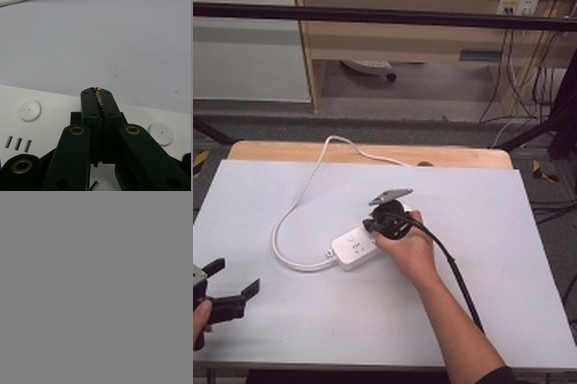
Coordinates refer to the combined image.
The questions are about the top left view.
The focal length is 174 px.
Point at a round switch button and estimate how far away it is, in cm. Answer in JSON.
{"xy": [30, 110], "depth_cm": 11.4}
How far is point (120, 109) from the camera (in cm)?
10.8
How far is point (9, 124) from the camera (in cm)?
11.1
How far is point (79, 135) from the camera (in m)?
0.066
